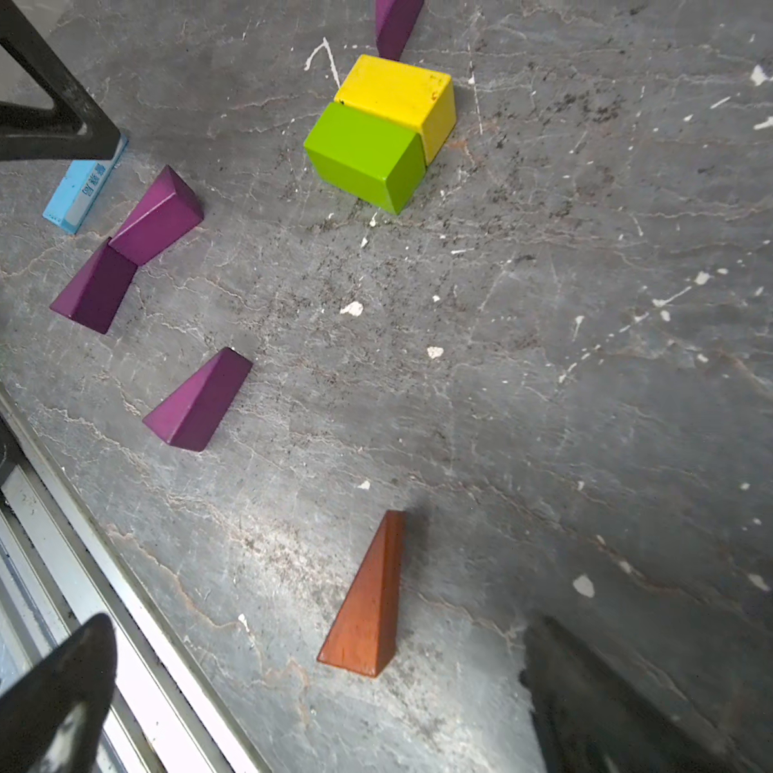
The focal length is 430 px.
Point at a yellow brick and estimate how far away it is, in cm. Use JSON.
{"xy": [391, 89], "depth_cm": 23.0}
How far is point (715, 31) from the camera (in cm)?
20.7
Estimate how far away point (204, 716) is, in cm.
21.7
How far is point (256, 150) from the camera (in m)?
0.300
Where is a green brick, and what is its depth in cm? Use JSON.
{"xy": [365, 154], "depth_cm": 22.7}
